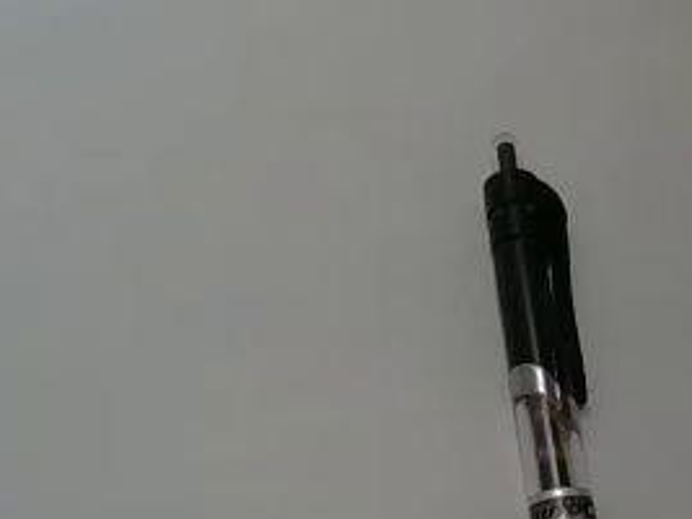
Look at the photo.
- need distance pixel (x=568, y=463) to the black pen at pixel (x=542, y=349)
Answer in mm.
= 21
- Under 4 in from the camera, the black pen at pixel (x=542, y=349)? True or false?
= false
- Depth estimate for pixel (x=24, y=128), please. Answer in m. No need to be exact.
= 0.23
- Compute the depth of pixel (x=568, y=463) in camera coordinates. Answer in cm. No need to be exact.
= 17
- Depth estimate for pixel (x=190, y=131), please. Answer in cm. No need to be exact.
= 23
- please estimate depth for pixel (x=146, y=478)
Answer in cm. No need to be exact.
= 20
